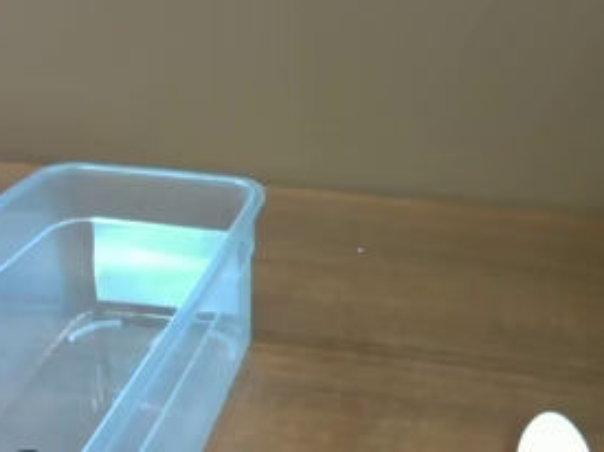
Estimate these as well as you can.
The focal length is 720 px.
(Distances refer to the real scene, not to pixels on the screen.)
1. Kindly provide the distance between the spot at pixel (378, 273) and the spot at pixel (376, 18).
20.7 cm
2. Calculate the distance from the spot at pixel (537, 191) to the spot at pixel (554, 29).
14.2 cm
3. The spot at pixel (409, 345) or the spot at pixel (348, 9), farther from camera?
the spot at pixel (348, 9)
